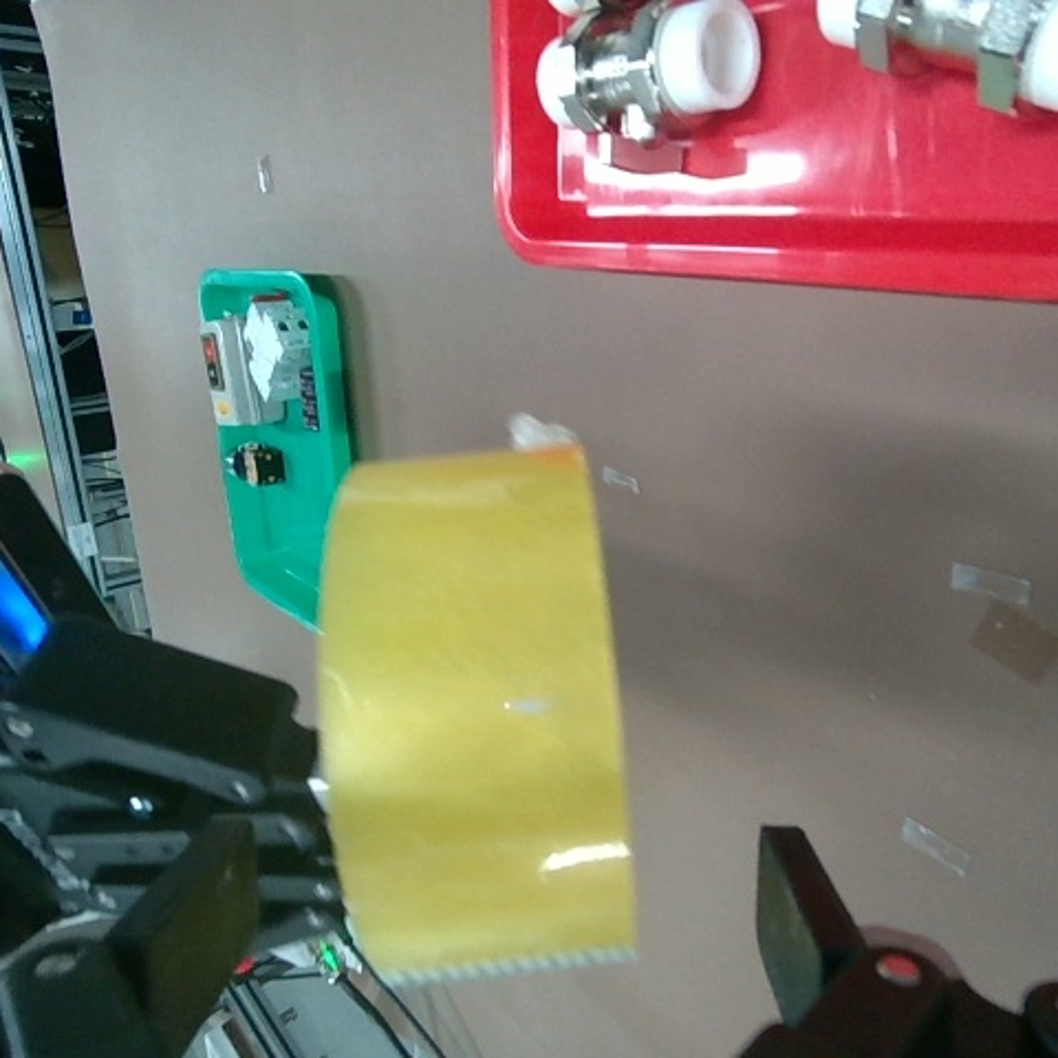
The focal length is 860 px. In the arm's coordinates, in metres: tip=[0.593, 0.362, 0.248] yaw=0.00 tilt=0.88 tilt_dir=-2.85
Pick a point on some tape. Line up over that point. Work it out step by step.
Tape: pixel (474, 708)
Spot straight below the gripper: (515, 842)
Gap right in the picture ≈ -0.005 m
Gap up in the picture ≈ 0.029 m
Picture right, in the arm's axes = (cos(yaw), sin(yaw)) = (cos(0.00), sin(0.00)) = (1.000, 0.000)
Picture up, in the arm's axes = (-sin(yaw), cos(yaw)) = (0.000, 1.000)
Move = gap right × picture right + gap up × picture up = -0.005 × (1.000, 0.000) + 0.029 × (0.000, 1.000) = (-0.005, 0.029) m
Target = tip + move = (0.593, 0.362) + (-0.005, 0.029) = (0.588, 0.391) m
Length of the move = √((-0.005)² + 0.029²) = 0.029 m
Lined up already (within 0.02 m)? 0.029 ≥ 0.02, so no
